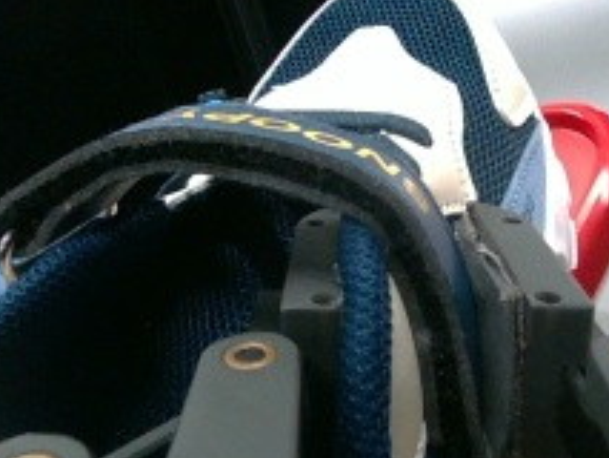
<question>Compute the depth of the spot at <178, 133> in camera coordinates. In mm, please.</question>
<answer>80 millimeters</answer>
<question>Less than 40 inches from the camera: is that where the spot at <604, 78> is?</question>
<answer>no</answer>
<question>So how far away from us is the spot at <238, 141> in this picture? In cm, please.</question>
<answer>8.0 centimeters</answer>
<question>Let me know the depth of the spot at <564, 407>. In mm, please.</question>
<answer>72 millimeters</answer>
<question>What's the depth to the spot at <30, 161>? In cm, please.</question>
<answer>121.4 centimeters</answer>
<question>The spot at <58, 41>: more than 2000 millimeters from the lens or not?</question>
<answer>no</answer>
